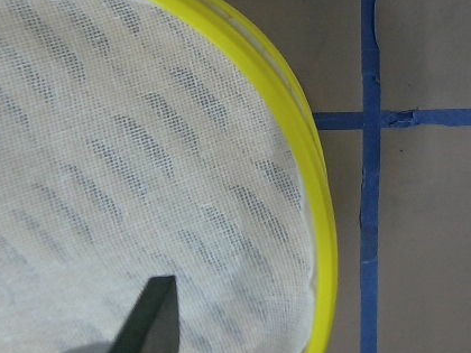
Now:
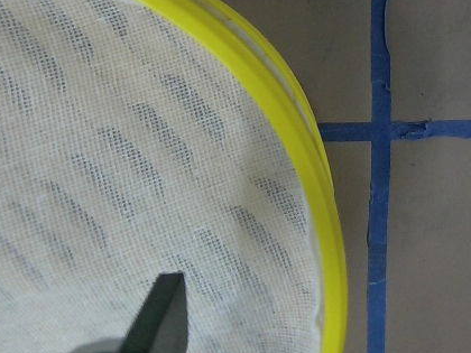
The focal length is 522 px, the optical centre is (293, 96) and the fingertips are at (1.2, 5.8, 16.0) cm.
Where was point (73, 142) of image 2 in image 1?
[93, 128]
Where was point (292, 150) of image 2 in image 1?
[288, 134]
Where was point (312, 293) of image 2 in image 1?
[307, 262]
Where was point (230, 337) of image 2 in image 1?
[233, 304]
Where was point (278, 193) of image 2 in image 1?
[276, 173]
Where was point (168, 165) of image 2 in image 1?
[177, 148]
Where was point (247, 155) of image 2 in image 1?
[248, 139]
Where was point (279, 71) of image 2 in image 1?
[277, 63]
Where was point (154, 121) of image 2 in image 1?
[164, 109]
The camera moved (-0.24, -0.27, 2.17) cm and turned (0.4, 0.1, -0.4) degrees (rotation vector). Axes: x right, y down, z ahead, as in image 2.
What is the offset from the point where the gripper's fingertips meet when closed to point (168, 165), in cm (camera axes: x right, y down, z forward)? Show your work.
In image 1: (177, 148)
Lens distortion: small
With the camera's turn undone = (177, 148) rotated by (-0.4, -0.1, 0.4) degrees = (176, 151)
Shift in y = 151 - 165 = -14 px
Pixels from centre = 151 - 96 = 55 px
Depth = (focal length * move down - pixels from centre * move ahead) / shift = (522 * (-0.27) - 55 * 2.17) / (-14) = (-140.94 - 119.35) / (-14) = -260.29 / (-14) = 18.6 cm
Right of the camera = (x - centre x) * depth / focal length = (168 - 293) * 18.6 / 522 = -4.5 cm
Down from the camera = (y - centre y) * depth / focal length = (165 - 96) * 18.6 / 522 = 2.5 cm
From the fingertips = (right, down, depth) - fingertips = (-4.5, 2.5, 18.6) - (1.2, 5.8, 16.0) = (-5.7, -3.3, 2.6) cm
Is that point where the fingertips would close? no
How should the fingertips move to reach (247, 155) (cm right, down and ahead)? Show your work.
In image 1: (248, 139)
Lens distortion: small
With the camera's turn undone = (248, 139) rotated by (-0.4, -0.1, 0.4) degrees = (247, 142)
Shift in y = 142 - 155 = -13 px
Pixels from centre = 142 - 96 = 46 px
Depth = (focal length * move down - pixels from centre * move ahead) / shift = (522 * (-0.27) - 46 * 2.17) / (-13) = (-140.94 - 99.82) / (-13) = -240.76 / (-13) = 18.5 cm
Right of the camera = (x - centre x) * depth / focal length = (247 - 293) * 18.5 / 522 = -1.6 cm
Down from the camera = (y - centre y) * depth / focal length = (155 - 96) * 18.5 / 522 = 2.1 cm
From the fingertips = (right, down, depth) - fingertips = (-1.6, 2.1, 18.5) - (1.2, 5.8, 16.0) = (-2.8, -3.7, 2.5) cm
Is that point where the fingertips would close? no
